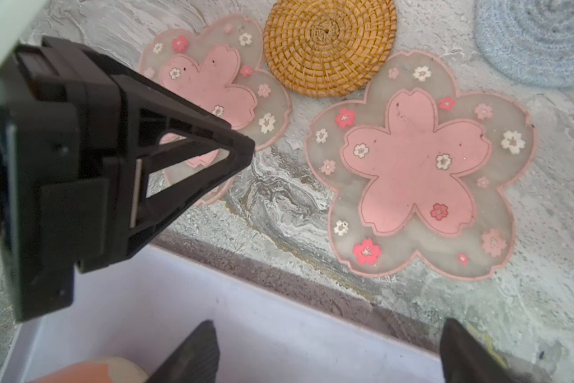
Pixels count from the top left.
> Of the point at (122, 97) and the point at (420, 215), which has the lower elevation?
The point at (420, 215).
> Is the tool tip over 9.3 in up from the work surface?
No.
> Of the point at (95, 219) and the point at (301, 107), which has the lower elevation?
The point at (301, 107).
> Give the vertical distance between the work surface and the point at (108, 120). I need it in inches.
About 5 in.
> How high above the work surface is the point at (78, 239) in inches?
About 5 in.
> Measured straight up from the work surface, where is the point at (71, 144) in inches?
About 6 in.
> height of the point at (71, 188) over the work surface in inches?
About 6 in.
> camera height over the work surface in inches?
About 9 in.
